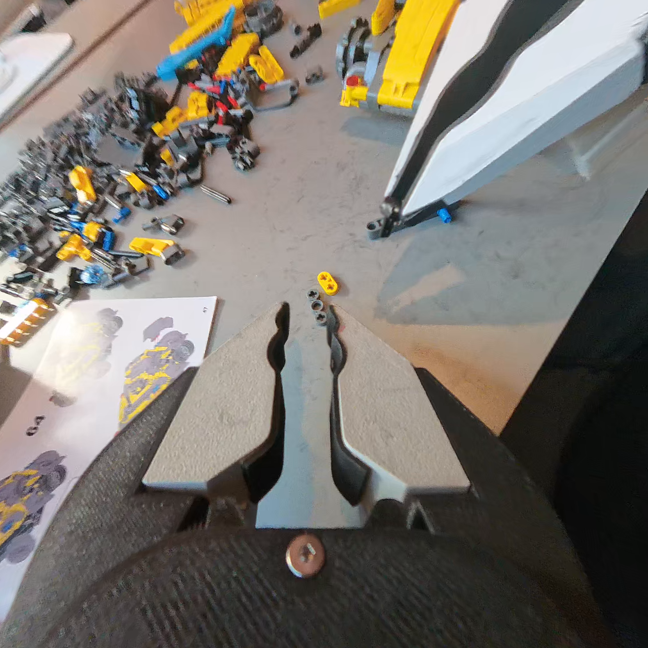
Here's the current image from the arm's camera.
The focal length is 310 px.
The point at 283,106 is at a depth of 26.8 cm.
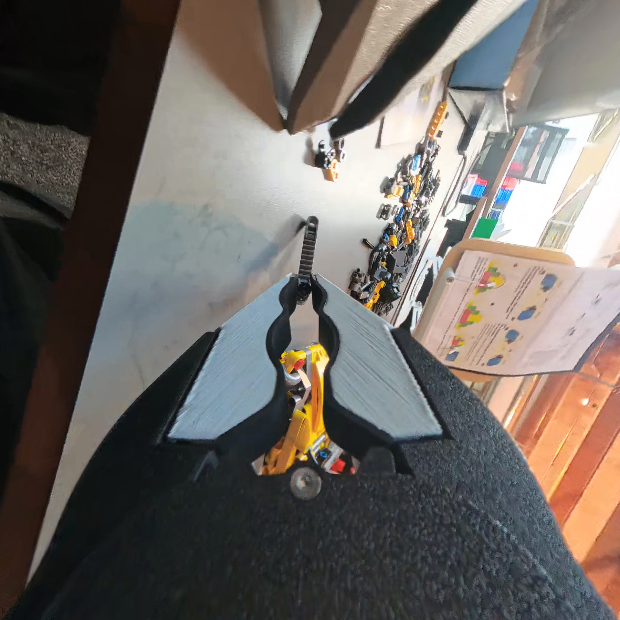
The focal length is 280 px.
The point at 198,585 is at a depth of 4.1 cm.
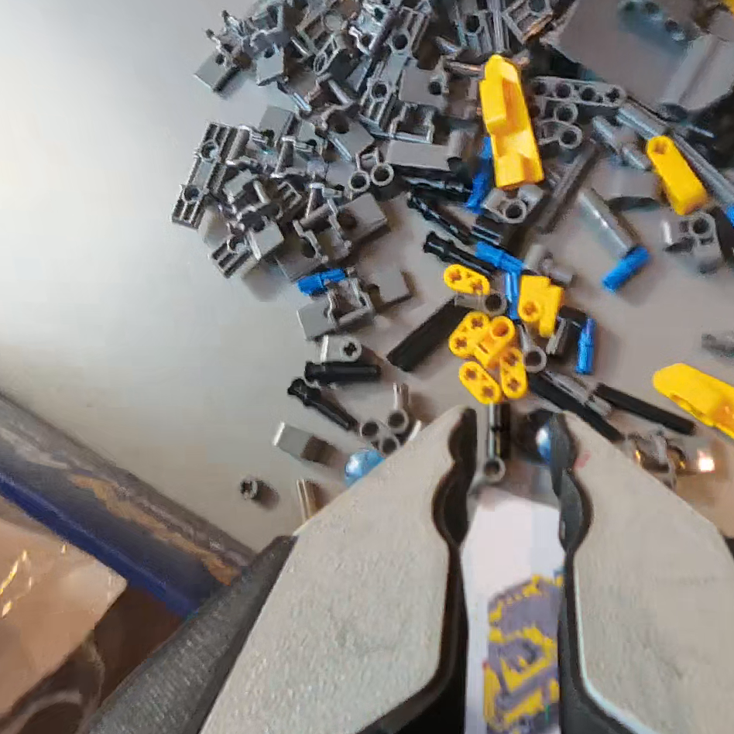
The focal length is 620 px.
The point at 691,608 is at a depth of 7.0 cm.
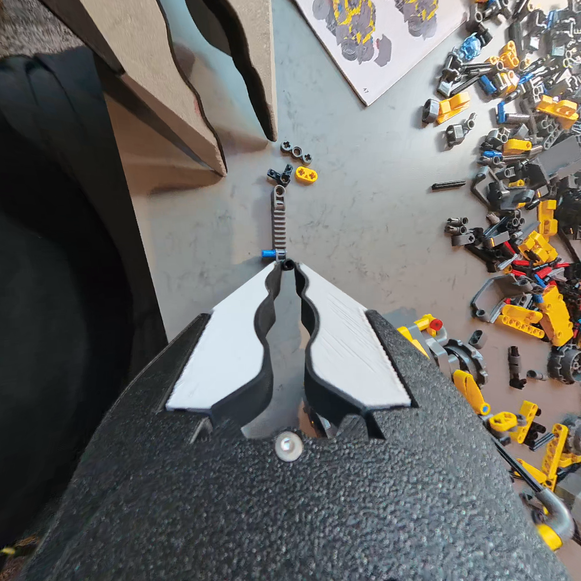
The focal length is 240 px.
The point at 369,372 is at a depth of 7.3 cm.
